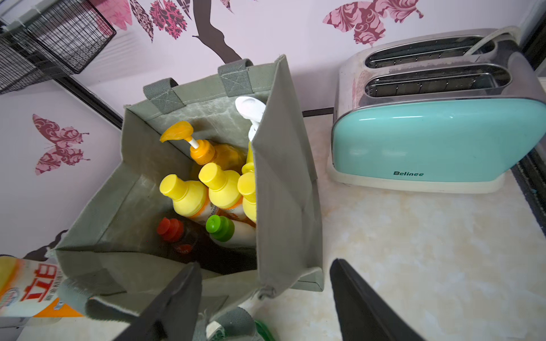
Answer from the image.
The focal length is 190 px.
[INFO] TCP lateral offset to the yellow cap at (173, 187): 0.13 m to the left
[INFO] lateral and vertical end effector move to the mint toaster at (440, 111): 0.22 m to the right, 0.04 m up
[INFO] forward reach from the fingertips to the grey-green bag at (114, 257): 0.09 m
[INFO] the dish soap at (222, 154) lateral offset from jaws: 0.08 m to the left
